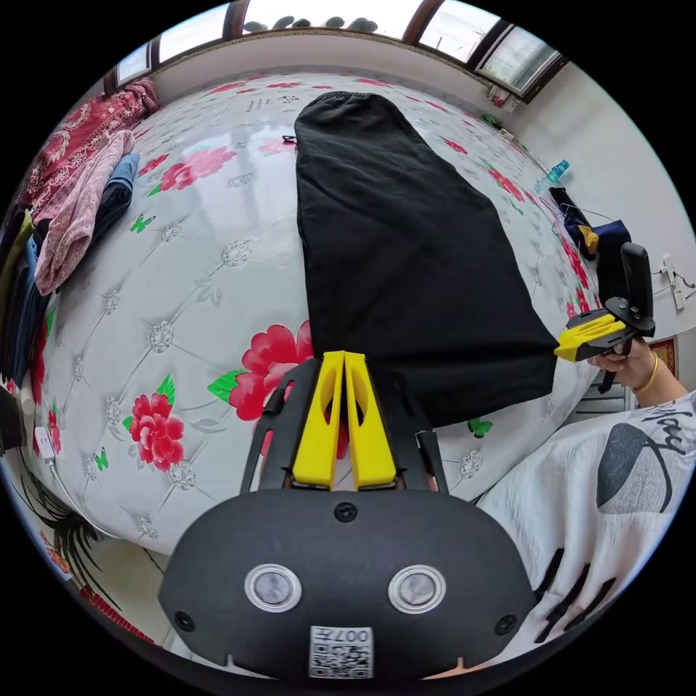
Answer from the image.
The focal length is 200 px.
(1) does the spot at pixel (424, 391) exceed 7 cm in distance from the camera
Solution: Yes
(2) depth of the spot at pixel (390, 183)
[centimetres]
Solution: 22.2 cm
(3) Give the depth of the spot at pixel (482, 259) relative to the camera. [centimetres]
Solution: 22.3 cm
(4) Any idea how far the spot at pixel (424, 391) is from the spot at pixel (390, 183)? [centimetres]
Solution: 27.6 cm
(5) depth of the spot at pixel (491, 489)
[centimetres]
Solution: 17.3 cm
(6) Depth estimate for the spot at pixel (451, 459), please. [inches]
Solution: 6.8 in
